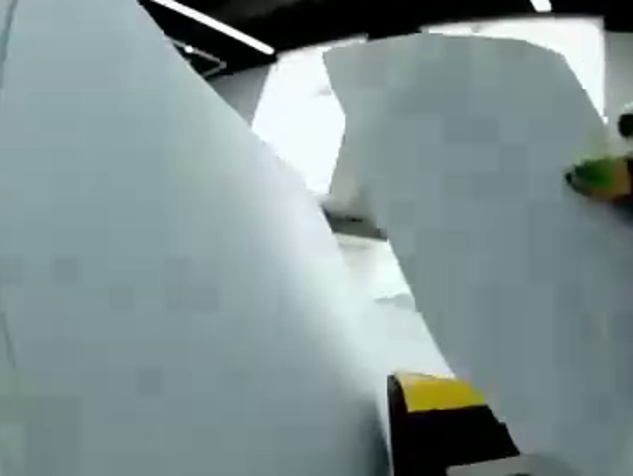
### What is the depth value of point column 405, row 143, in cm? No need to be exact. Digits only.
15

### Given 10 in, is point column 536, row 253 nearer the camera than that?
Yes.

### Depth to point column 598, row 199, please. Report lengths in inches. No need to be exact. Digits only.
7

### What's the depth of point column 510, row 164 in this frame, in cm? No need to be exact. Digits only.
16

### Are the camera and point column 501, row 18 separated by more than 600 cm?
No.

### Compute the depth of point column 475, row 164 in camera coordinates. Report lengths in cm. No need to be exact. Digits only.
16

